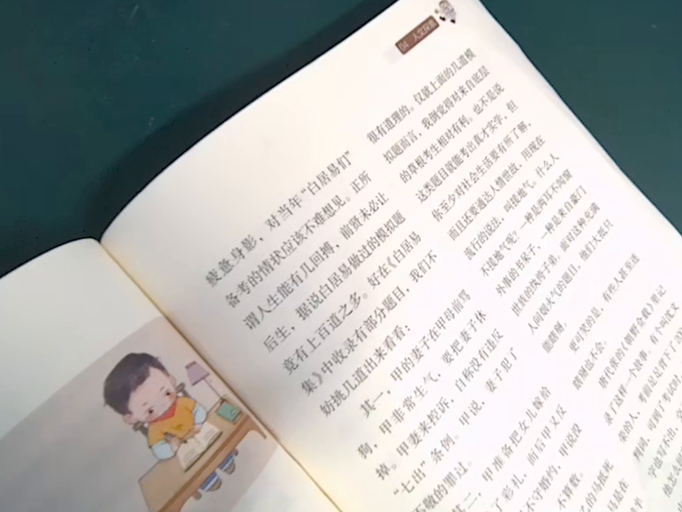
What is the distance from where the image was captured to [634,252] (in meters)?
0.22

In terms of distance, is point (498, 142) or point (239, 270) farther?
point (498, 142)

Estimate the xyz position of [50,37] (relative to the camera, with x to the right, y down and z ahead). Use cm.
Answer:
(-9.0, -6.6, 19.6)

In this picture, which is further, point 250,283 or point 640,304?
point 640,304

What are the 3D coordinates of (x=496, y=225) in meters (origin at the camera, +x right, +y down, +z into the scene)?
(0.056, -0.010, 0.204)

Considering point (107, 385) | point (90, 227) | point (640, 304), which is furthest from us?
point (640, 304)

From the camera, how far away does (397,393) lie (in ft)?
0.61

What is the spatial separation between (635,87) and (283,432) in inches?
7.81

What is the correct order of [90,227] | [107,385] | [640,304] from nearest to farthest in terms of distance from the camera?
[107,385], [90,227], [640,304]

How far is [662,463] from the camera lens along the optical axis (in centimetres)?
20.8

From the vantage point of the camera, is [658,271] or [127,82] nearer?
[127,82]

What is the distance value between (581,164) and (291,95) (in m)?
0.12

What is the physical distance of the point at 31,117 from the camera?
0.19 m

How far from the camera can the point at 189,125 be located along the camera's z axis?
0.20m

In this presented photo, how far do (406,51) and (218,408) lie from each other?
0.13 metres

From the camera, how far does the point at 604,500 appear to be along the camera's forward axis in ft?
0.65

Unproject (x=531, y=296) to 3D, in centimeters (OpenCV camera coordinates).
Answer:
(6.7, 1.3, 20.3)

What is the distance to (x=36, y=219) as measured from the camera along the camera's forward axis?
7.42 inches

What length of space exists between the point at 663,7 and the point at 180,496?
27.1 centimetres

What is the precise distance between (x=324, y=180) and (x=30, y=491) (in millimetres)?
108

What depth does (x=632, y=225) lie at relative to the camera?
8.83 inches

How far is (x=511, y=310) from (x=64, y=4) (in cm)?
17.4

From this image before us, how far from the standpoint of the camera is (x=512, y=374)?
19.6cm
